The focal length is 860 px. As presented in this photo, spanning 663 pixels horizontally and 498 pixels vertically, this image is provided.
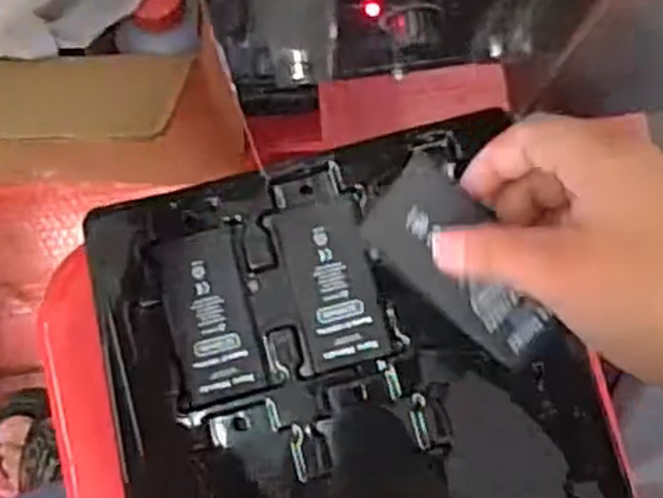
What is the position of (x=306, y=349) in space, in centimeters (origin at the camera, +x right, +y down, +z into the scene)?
(-1.3, 5.1, 43.8)

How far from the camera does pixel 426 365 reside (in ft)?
1.42

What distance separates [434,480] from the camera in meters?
0.43

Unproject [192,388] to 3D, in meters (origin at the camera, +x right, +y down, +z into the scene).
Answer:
(-0.070, 0.071, 0.435)

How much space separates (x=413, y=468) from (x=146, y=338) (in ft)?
0.49

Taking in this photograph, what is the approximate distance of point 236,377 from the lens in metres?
0.44

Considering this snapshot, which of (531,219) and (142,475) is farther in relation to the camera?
(142,475)

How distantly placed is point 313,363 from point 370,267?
57mm

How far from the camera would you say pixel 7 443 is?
737 mm

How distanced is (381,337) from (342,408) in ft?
0.13

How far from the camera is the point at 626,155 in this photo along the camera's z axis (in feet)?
0.98

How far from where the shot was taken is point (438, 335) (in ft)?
1.42

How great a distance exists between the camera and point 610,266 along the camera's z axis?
0.30m

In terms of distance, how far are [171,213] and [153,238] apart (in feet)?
0.05

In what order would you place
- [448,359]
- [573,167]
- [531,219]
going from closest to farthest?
1. [573,167]
2. [531,219]
3. [448,359]

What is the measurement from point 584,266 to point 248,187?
0.20 m

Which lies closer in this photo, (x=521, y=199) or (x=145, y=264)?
(x=521, y=199)

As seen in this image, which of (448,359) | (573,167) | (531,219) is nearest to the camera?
(573,167)

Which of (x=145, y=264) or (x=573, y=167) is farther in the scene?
(x=145, y=264)

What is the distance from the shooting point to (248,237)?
17.59 inches

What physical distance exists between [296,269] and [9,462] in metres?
0.43

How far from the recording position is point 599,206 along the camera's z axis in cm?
30.1

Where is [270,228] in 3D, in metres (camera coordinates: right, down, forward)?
(-0.032, -0.010, 0.447)
